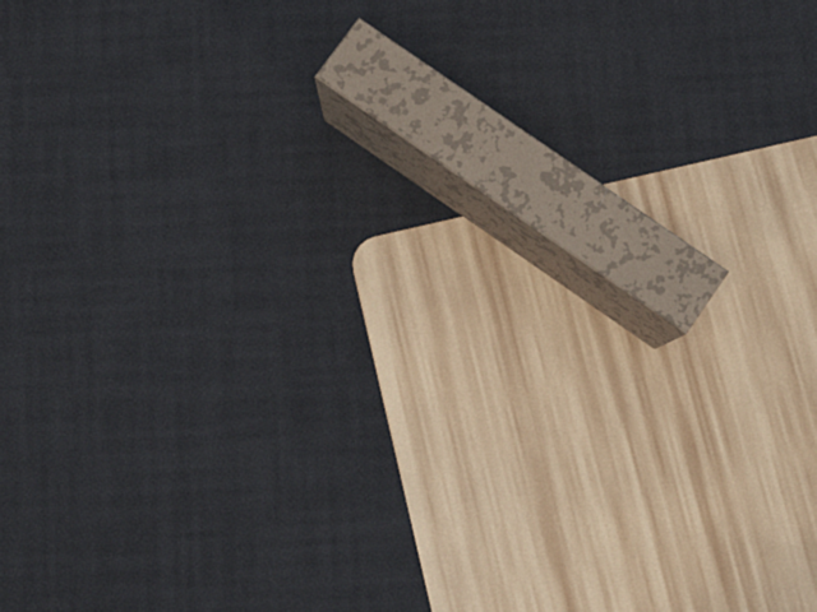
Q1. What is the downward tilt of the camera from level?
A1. roughly 82 degrees

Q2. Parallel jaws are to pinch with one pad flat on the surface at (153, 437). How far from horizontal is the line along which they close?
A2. roughly 90 degrees

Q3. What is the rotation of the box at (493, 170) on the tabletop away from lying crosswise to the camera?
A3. roughly 35 degrees

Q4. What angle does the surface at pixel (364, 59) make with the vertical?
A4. roughly 90 degrees

